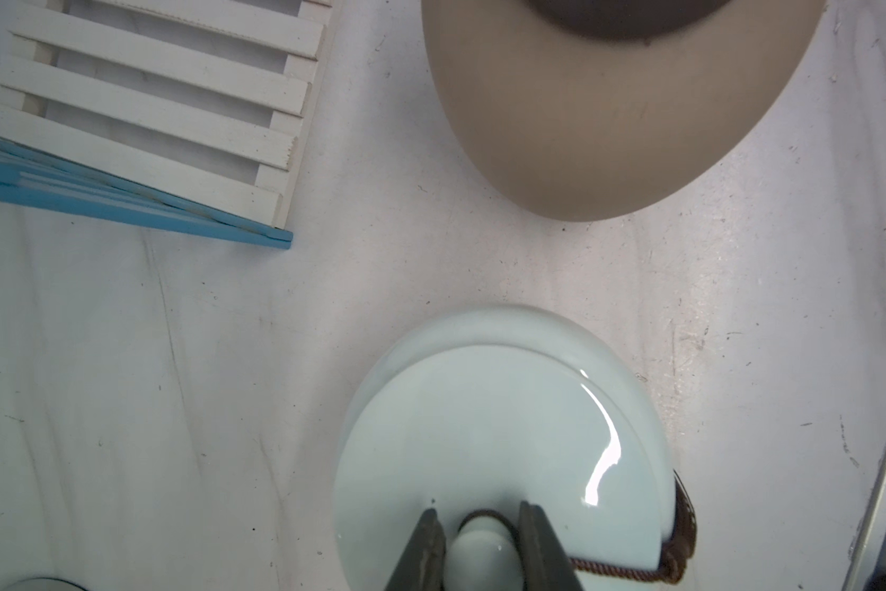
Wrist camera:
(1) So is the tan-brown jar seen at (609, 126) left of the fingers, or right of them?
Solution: right
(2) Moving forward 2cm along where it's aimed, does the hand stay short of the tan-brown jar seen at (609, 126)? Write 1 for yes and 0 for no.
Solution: 1
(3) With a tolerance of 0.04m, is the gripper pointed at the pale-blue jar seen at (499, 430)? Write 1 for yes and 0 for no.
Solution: 1
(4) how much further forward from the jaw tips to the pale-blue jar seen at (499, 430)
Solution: 7mm
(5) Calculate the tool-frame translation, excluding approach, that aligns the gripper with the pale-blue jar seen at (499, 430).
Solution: 6mm right and 23mm up
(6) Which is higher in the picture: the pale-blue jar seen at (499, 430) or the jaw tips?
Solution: the pale-blue jar seen at (499, 430)
